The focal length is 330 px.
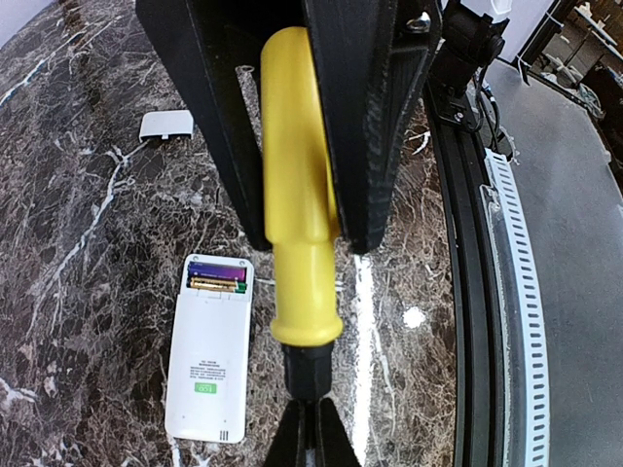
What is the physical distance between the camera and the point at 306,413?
0.272ft

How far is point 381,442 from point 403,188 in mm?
242

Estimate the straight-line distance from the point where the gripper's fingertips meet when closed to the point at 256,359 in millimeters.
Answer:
151

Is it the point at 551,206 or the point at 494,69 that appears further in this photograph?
the point at 494,69

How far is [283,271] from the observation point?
7.9 centimetres

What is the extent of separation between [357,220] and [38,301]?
278 millimetres

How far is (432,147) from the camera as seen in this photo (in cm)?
37.6

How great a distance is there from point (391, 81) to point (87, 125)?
0.347 metres

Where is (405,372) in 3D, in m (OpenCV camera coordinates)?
(0.083, 0.112, 0.249)

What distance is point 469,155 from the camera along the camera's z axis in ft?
1.263

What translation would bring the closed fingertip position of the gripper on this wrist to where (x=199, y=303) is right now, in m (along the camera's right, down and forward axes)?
(-0.077, -0.005, 0.136)

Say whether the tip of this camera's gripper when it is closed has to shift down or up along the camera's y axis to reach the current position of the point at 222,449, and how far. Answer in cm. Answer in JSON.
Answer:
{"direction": "down", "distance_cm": 9.8}

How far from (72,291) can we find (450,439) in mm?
336

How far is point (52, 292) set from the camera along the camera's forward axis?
0.219 m

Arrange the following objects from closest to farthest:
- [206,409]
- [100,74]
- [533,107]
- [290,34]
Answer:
[290,34] → [206,409] → [100,74] → [533,107]

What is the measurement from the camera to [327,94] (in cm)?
5.9

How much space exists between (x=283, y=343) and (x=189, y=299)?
0.167 meters

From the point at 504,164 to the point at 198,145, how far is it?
389 millimetres

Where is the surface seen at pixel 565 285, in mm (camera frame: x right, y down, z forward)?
(324, 63, 323)

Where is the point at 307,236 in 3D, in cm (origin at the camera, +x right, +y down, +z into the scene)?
(0.1, 0.0, 7.6)

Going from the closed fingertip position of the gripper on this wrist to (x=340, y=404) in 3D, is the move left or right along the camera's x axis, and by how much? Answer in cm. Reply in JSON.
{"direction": "right", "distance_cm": 2.5}

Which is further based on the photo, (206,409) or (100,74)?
(100,74)

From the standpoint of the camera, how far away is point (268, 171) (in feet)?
0.257

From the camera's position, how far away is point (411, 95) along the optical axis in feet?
0.269

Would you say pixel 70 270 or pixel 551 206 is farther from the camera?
pixel 551 206

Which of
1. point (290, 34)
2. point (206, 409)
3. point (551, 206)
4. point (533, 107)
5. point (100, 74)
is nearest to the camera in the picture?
point (290, 34)

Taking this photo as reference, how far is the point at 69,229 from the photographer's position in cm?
24.6
